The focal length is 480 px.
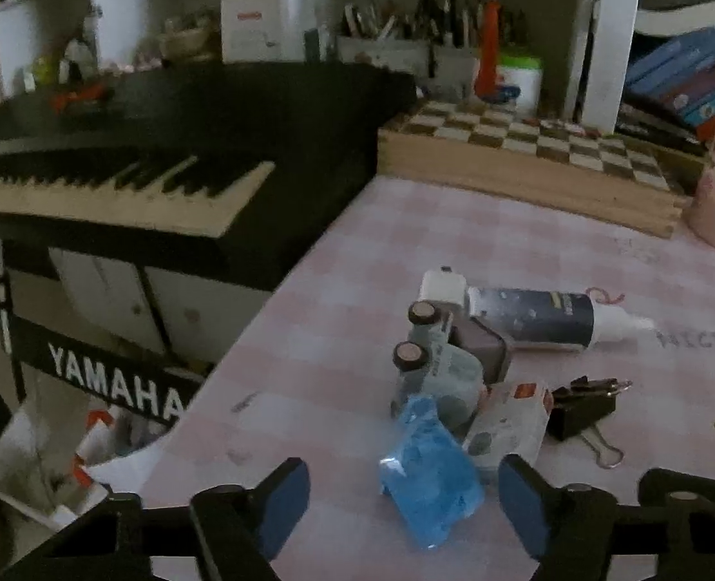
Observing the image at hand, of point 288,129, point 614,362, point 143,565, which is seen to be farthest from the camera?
point 288,129

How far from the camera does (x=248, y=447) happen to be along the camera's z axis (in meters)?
0.22

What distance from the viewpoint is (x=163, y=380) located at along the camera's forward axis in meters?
0.75

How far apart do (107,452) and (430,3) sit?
3.209ft

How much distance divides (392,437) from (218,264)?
0.679ft

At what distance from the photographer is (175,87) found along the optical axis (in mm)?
594

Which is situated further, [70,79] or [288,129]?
[70,79]

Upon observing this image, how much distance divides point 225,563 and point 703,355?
313 millimetres

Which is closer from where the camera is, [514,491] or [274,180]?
[514,491]

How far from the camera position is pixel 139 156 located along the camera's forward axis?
0.49 metres

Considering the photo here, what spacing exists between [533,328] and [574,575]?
0.20 m

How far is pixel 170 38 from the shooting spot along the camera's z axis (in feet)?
2.44

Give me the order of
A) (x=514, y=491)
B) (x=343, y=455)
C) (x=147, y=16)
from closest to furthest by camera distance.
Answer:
(x=514, y=491), (x=343, y=455), (x=147, y=16)

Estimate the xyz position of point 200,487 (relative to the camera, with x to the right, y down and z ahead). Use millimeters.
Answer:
(-74, 87, 199)

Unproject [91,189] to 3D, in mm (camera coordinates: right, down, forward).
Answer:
(-279, -112, 444)

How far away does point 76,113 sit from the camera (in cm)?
59.3

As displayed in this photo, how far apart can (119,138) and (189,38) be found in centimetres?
34.8

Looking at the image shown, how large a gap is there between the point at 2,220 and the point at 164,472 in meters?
0.46

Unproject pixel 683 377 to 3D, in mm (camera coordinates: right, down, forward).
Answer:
(198, 49, 242)

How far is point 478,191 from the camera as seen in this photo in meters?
0.43

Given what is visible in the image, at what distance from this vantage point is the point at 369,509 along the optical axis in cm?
19.0

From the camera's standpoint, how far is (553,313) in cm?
24.4

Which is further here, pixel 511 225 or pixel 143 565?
pixel 511 225
